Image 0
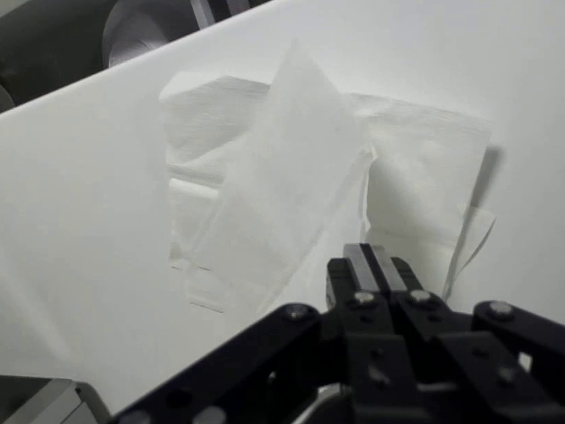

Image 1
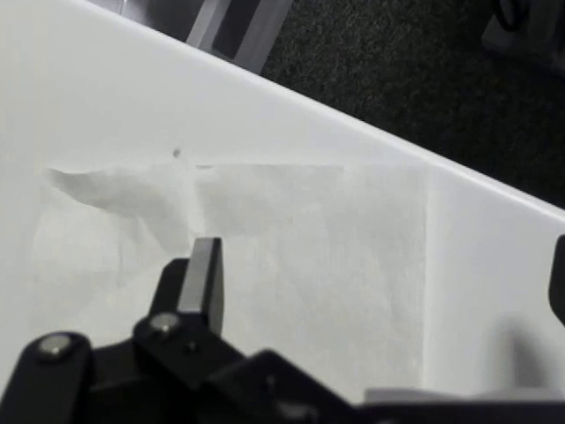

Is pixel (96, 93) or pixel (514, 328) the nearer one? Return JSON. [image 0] {"answer": "pixel (514, 328)"}
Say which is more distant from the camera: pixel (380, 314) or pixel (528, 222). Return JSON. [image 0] {"answer": "pixel (528, 222)"}
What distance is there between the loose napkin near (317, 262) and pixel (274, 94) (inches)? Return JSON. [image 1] {"answer_in": 2.4}
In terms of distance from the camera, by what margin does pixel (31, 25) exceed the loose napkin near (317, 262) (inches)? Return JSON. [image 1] {"answer_in": 1.8}
